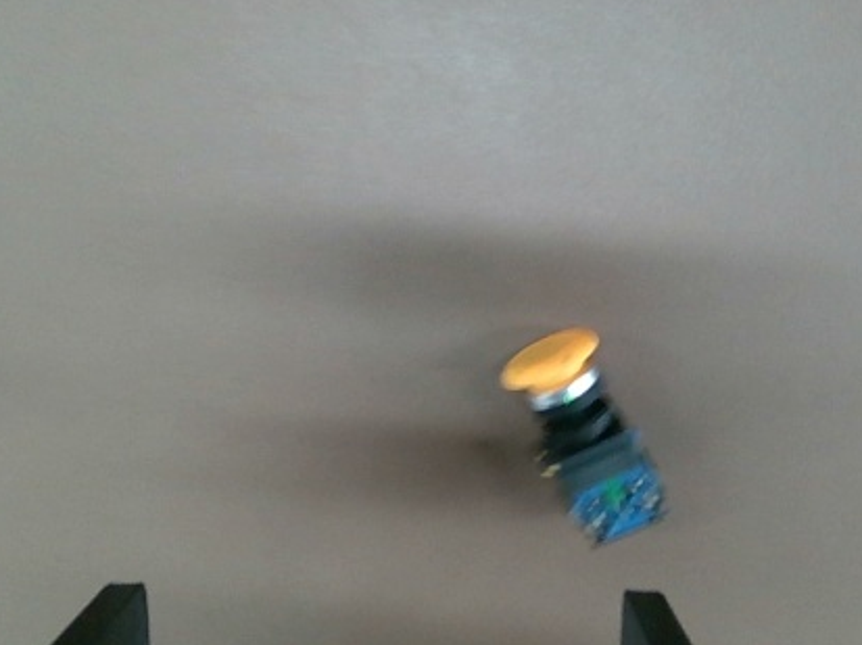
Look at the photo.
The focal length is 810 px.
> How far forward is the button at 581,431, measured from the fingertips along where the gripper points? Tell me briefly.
About 14.6 cm along the axis.
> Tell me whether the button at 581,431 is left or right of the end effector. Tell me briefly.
Right!
